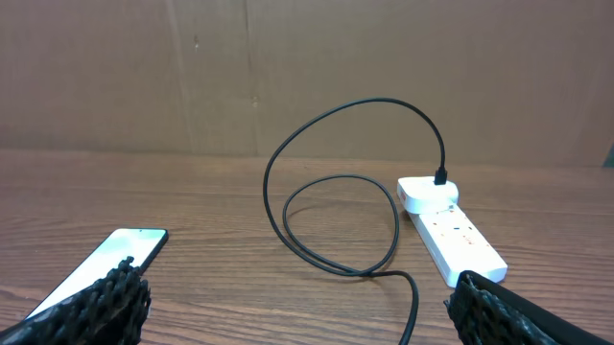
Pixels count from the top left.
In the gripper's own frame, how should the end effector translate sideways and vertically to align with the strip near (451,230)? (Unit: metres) 0.173 metres right, 0.146 metres down
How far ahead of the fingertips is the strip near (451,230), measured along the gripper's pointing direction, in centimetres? 23.5 centimetres
